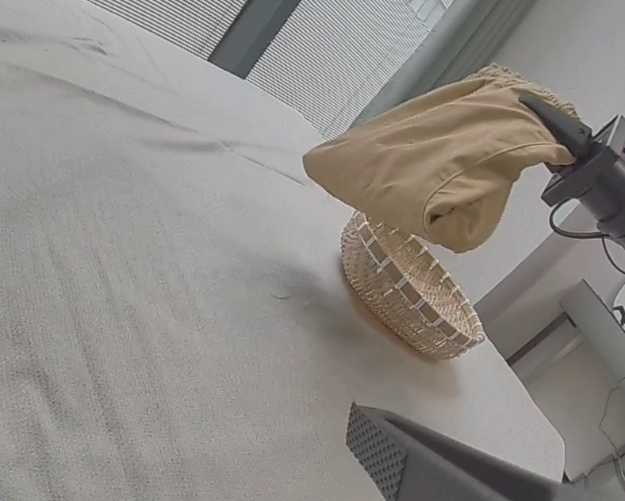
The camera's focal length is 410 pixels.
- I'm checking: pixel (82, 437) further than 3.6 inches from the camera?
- yep
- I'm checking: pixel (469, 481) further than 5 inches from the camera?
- nope
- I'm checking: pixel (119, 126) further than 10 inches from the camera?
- yep
